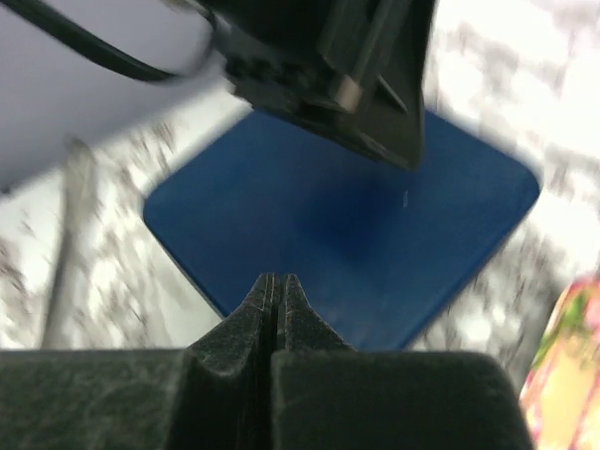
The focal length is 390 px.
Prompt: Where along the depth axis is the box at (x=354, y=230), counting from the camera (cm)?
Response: Its depth is about 21.8 cm.

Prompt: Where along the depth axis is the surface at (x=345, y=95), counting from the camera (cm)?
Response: Its depth is about 12.7 cm.

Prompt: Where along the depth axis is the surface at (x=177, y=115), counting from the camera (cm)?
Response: Its depth is about 37.2 cm.

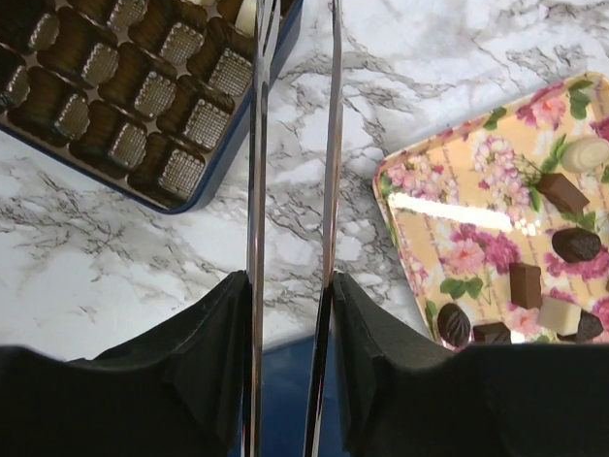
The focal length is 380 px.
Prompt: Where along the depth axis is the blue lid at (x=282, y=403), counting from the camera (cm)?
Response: Its depth is about 32.7 cm.

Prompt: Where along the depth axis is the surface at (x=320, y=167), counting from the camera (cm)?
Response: Its depth is about 31.2 cm.

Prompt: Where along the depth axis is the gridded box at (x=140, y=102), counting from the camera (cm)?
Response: Its depth is about 29.3 cm.

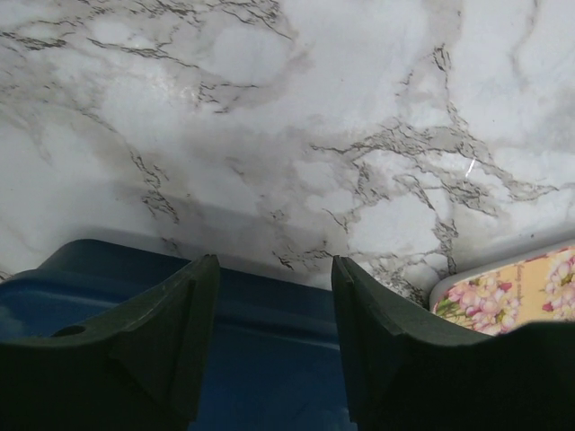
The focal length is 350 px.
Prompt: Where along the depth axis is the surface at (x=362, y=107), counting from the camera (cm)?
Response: Its depth is about 18.4 cm.

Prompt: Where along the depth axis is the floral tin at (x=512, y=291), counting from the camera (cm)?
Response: Its depth is about 23.5 cm.

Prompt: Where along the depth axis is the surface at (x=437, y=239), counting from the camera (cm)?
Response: Its depth is about 21.8 cm.

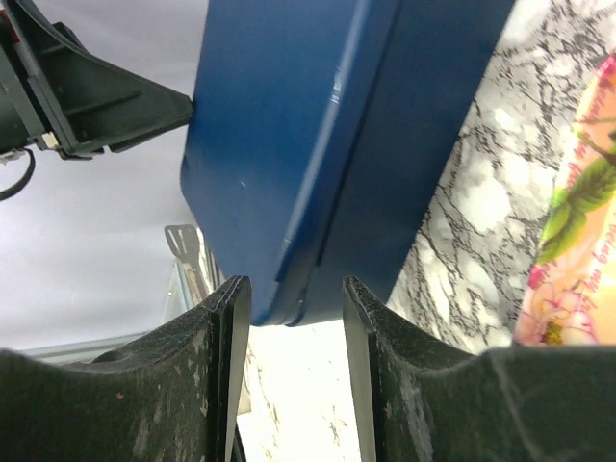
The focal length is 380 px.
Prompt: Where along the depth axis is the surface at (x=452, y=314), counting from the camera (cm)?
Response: Its depth is about 16.8 cm.

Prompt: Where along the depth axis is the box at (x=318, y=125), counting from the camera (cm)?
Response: Its depth is about 13.8 cm.

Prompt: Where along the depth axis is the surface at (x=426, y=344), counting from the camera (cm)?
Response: Its depth is about 7.8 cm.

